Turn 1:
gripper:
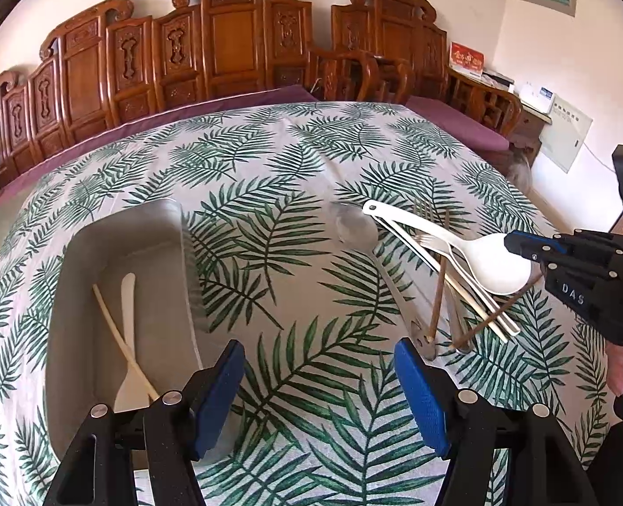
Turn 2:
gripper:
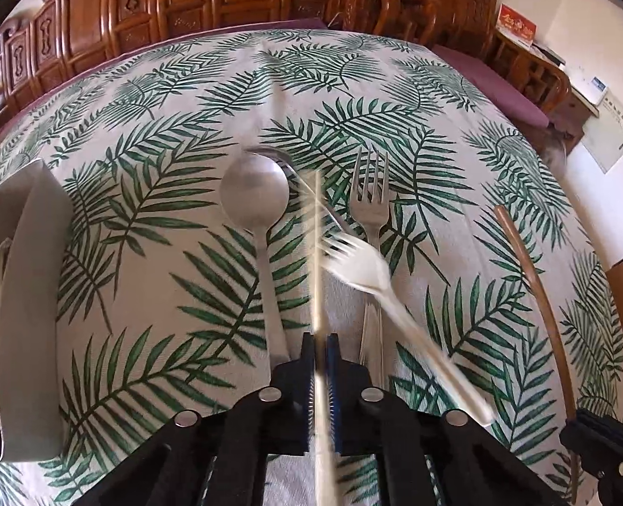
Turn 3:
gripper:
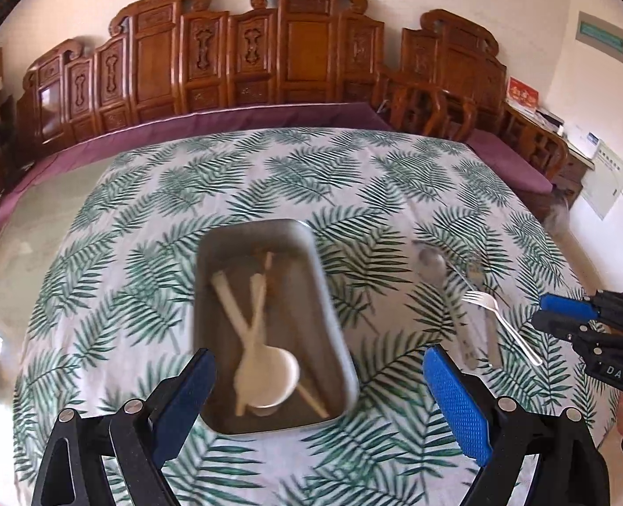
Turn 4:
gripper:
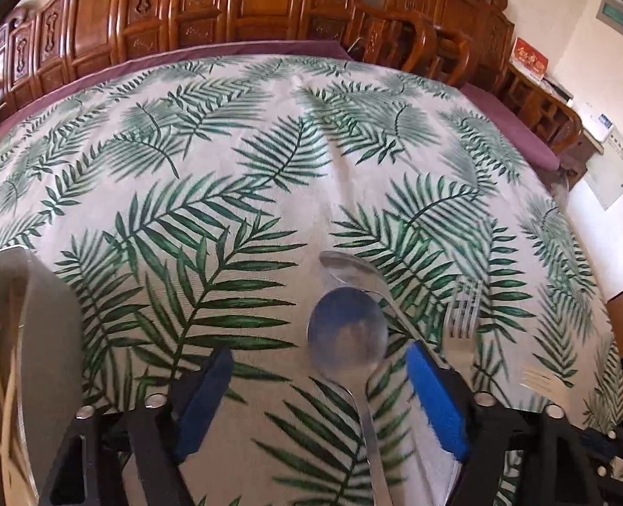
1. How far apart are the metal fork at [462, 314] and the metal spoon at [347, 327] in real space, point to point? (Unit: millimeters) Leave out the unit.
84
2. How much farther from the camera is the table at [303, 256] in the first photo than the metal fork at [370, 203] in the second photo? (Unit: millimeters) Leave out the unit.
69
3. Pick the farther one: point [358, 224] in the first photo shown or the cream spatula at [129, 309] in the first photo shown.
point [358, 224] in the first photo shown
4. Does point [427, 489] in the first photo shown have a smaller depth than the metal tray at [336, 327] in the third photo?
Yes.
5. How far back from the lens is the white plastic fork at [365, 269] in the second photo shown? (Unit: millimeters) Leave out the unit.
147
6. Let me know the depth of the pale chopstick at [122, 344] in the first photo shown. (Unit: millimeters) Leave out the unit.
163
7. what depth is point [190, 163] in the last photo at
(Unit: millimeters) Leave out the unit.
195
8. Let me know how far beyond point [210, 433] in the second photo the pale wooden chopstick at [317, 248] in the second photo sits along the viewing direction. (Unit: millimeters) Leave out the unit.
95
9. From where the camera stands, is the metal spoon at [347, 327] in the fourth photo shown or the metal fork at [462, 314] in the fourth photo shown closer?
metal spoon
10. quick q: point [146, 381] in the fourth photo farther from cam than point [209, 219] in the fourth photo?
No.
